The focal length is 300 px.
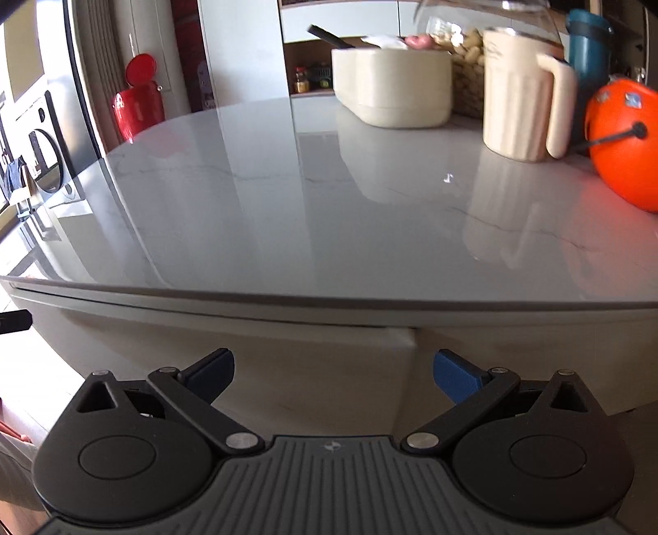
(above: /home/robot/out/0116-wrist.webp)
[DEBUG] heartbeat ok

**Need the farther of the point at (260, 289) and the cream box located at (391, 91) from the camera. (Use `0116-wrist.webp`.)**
the cream box located at (391, 91)

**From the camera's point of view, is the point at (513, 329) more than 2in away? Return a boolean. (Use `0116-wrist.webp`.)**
true

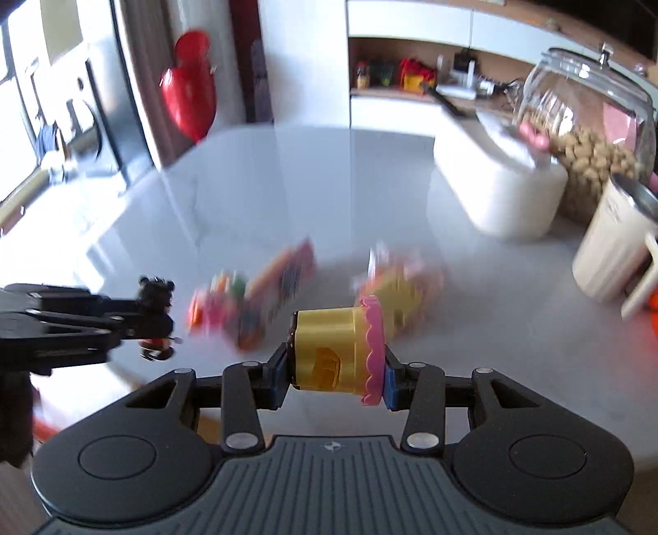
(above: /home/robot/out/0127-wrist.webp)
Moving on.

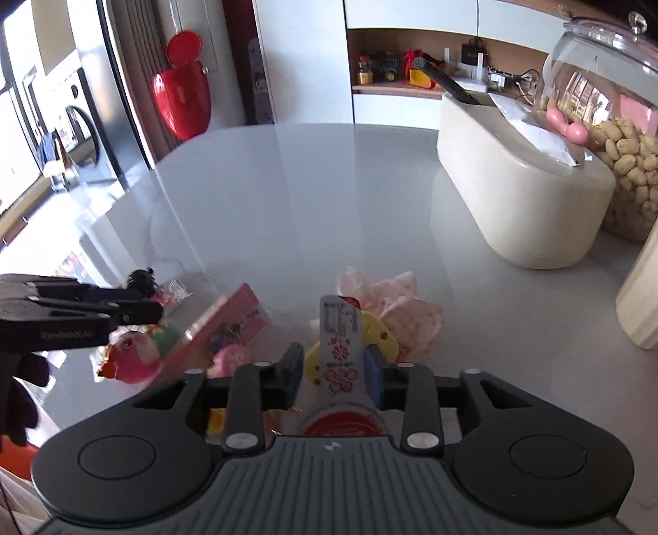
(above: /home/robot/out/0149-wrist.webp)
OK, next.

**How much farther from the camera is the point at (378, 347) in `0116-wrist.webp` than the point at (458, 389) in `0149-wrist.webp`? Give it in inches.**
2.6in

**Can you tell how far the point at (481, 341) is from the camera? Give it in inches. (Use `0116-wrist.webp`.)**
6.0in

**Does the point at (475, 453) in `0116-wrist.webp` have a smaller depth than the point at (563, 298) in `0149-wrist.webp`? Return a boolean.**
true

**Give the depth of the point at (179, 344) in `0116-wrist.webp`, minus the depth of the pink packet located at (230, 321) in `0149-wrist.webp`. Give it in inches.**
-2.3in

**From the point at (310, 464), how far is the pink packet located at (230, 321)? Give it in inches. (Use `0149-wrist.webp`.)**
7.5in

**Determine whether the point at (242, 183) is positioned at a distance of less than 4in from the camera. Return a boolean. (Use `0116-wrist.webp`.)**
false

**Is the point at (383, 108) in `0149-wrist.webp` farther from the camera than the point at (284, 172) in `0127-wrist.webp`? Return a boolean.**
true

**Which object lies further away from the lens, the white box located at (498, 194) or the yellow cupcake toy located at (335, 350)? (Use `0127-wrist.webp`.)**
the white box

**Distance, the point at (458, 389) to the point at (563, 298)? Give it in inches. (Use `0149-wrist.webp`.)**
8.8in

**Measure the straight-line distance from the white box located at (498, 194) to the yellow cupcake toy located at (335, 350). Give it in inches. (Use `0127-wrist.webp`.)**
12.5in

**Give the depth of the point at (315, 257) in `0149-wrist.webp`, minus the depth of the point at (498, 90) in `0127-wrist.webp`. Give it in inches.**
-33.6in

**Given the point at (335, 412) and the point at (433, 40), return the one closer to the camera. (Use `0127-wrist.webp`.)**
the point at (335, 412)

